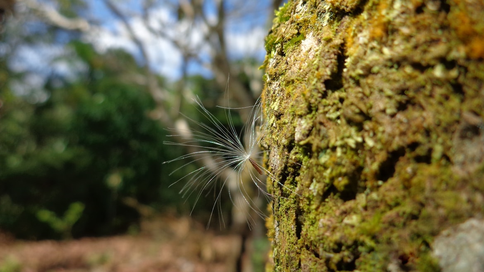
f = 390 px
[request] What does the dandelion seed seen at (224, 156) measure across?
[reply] 36 mm
